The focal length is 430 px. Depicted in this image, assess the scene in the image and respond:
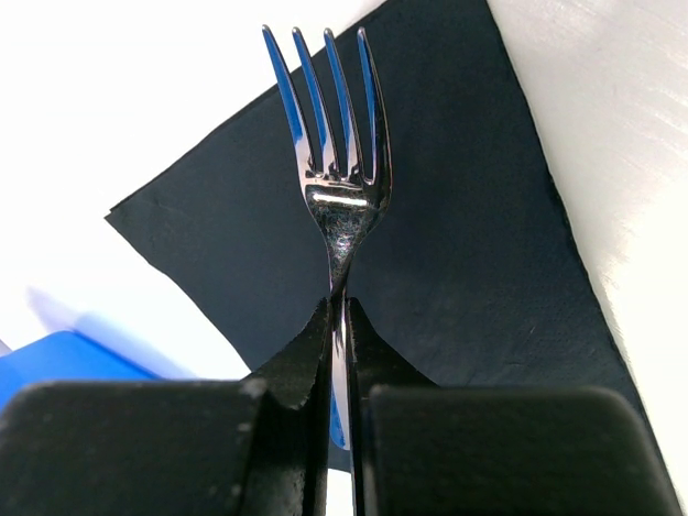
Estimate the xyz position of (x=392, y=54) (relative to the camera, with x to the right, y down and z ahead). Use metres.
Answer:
(0.013, -0.056, 0.119)

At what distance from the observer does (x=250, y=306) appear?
0.728 ft

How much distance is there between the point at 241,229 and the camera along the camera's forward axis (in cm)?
19.2

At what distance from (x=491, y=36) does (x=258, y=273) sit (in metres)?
0.139

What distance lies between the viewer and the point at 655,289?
0.115 meters

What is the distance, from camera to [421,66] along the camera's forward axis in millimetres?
116

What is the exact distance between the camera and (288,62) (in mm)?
136

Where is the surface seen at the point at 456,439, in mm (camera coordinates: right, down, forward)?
(8, 13, 31)

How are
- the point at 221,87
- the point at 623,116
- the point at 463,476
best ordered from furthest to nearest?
the point at 221,87 > the point at 623,116 > the point at 463,476

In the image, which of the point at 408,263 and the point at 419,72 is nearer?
the point at 419,72

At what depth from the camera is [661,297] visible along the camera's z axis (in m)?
0.115

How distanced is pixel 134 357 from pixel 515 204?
34.4cm

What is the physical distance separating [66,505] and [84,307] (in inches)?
15.56

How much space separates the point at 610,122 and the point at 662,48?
0.055 ft

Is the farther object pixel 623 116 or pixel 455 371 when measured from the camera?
pixel 455 371

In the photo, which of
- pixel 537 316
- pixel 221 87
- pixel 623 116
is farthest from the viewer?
pixel 221 87

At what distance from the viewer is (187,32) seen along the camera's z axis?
0.506 ft

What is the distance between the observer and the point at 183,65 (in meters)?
0.163

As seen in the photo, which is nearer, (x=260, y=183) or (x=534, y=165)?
(x=534, y=165)

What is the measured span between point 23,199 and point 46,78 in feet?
0.448

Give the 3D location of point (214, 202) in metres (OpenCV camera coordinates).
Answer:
(-0.058, -0.025, 0.192)

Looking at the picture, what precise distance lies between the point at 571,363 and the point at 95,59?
0.227 metres

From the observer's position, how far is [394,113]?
0.127 m
